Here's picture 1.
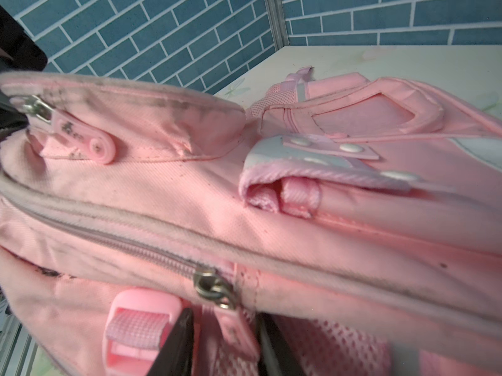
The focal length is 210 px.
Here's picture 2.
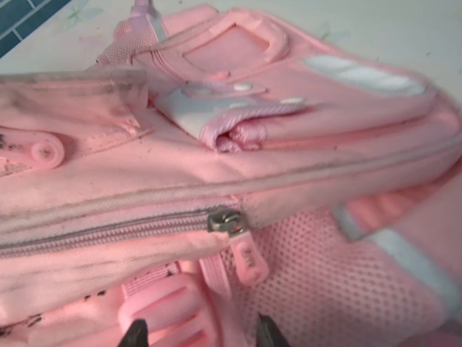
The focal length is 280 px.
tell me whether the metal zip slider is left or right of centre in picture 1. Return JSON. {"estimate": "left"}
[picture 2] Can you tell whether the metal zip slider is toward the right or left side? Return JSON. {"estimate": "left"}
